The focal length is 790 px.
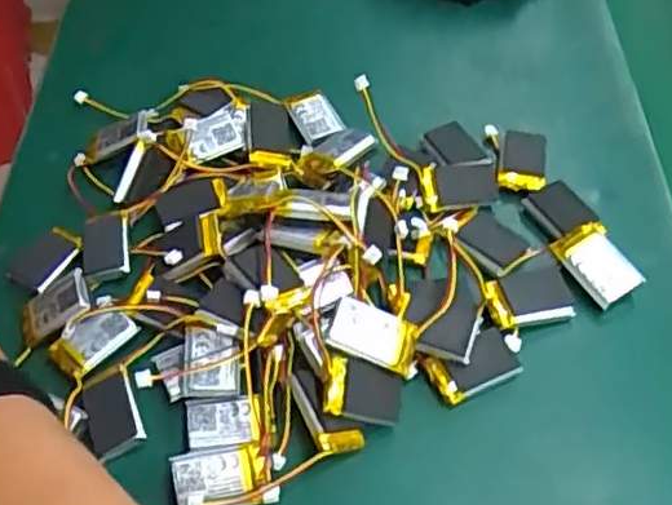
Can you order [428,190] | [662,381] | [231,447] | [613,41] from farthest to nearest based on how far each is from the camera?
[613,41], [428,190], [662,381], [231,447]

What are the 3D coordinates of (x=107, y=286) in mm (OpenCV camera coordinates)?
(-96, 14, 326)

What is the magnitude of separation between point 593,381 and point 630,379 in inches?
0.53

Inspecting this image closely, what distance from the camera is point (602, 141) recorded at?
0.379 m

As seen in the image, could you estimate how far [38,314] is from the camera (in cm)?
30.7

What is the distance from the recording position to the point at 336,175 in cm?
35.0

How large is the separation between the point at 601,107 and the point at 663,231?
0.078 meters

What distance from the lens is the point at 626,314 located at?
32.5 centimetres

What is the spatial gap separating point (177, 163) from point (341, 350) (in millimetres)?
121

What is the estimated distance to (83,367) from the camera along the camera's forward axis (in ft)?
0.977

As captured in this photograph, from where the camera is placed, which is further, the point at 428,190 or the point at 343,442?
the point at 428,190

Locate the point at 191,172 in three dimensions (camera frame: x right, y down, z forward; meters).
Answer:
(-0.065, -0.036, 0.352)

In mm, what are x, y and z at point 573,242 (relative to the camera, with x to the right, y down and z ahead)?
(94, -4, 327)

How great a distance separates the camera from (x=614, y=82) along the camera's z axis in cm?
40.5

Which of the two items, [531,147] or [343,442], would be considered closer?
[343,442]

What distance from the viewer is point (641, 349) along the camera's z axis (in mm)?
317

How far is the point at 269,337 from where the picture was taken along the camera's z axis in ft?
0.949

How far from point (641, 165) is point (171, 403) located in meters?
0.232

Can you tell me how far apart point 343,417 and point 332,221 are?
0.078 meters

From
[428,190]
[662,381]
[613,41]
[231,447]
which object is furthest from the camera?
[613,41]

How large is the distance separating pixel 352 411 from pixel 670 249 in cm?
15.4

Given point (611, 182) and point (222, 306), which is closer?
point (222, 306)

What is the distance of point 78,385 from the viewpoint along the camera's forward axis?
293mm
